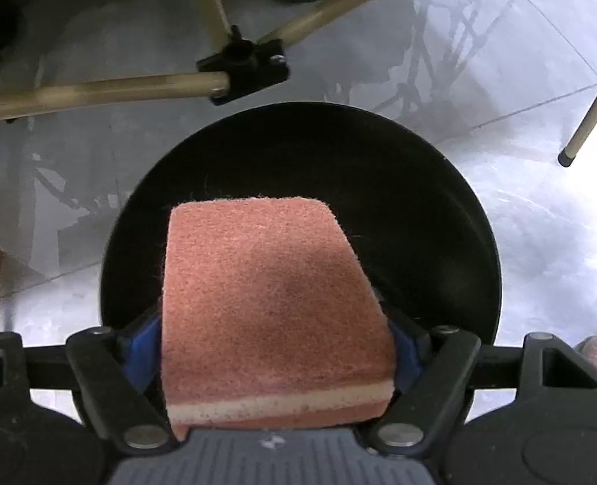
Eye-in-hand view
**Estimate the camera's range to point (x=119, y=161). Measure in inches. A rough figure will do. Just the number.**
23

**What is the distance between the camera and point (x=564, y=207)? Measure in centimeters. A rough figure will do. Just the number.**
51

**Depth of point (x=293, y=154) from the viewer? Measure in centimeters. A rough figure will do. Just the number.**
27

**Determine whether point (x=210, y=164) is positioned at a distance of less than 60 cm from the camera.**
yes

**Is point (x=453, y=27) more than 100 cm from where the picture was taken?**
no

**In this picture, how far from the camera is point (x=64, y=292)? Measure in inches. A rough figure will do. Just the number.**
20

